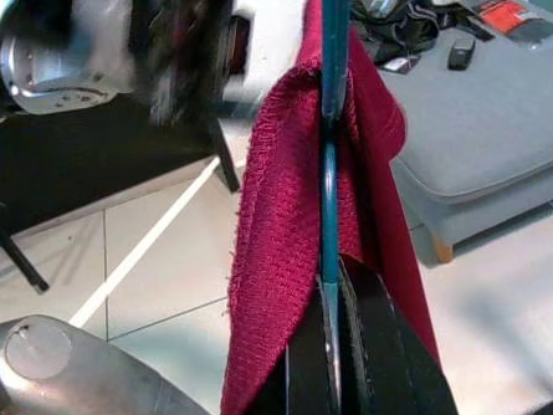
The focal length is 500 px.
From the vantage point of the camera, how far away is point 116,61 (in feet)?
0.907

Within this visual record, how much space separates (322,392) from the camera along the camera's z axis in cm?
6.7

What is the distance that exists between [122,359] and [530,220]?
99.4cm

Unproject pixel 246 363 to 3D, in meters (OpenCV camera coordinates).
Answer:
(-0.004, 0.023, 0.075)

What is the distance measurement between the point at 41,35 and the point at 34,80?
0.315ft

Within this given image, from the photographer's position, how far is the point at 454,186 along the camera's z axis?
855 mm

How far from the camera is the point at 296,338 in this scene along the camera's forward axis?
0.244 feet

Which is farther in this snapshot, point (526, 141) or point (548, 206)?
point (548, 206)

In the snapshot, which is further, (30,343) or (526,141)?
(526,141)

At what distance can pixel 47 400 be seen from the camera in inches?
15.78

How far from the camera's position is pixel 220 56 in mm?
301

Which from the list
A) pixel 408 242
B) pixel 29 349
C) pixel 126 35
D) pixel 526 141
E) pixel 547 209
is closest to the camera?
pixel 408 242

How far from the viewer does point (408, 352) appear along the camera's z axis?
7.5 centimetres

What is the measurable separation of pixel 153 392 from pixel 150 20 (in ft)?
1.084

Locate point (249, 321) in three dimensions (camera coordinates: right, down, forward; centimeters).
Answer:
(-0.4, 1.8, 8.1)

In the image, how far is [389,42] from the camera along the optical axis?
3.473ft

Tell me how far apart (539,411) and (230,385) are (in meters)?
0.880
